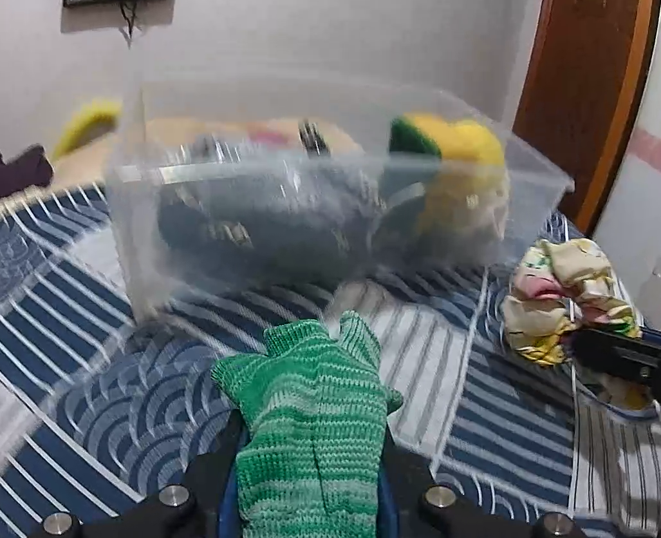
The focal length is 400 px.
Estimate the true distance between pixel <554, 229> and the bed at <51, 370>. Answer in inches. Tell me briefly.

Straight-line distance, pixel <554, 229> to the bed at <51, 370>: 14.5 inches.

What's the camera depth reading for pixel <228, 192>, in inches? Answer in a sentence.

The range from the camera to pixel <228, 192> is 5.8 inches.

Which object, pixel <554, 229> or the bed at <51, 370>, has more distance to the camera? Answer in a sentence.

Depth comparison of pixel <554, 229> and the bed at <51, 370>: the farther is pixel <554, 229>.

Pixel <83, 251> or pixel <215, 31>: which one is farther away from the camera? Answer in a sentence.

Depth comparison of pixel <83, 251> and pixel <215, 31>: the farther is pixel <215, 31>.

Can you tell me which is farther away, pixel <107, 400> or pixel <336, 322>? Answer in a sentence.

When pixel <107, 400> and pixel <336, 322> are compared by camera distance, the farther is pixel <336, 322>.

